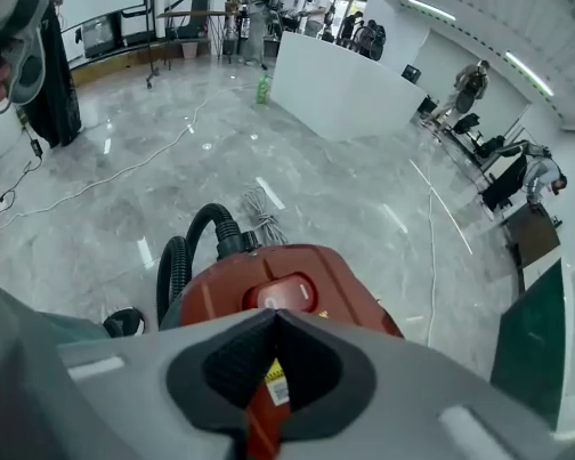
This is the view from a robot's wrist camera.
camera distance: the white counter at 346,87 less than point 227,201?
no
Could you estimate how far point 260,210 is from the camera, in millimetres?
668 millimetres
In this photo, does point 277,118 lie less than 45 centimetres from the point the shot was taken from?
no
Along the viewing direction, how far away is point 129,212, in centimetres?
53.5 centimetres
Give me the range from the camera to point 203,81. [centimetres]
127.5 centimetres
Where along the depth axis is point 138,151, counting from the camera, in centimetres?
68.6 centimetres
